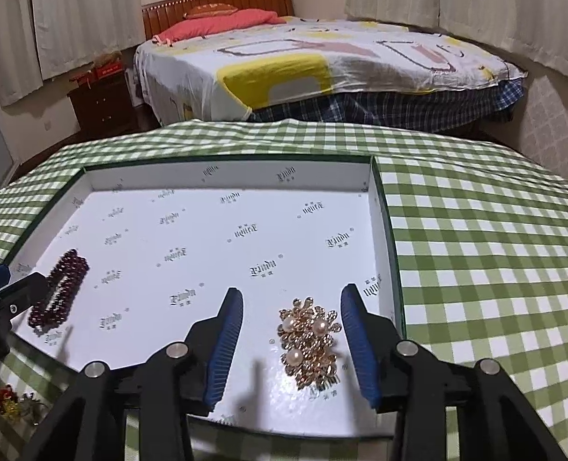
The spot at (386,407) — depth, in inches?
2.5 in

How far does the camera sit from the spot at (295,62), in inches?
18.1 in

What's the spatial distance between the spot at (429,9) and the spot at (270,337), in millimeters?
1801 mm

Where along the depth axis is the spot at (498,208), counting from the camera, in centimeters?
22.6 cm

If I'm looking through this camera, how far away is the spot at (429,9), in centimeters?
109.1 cm

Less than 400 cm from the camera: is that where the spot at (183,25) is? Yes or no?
Yes

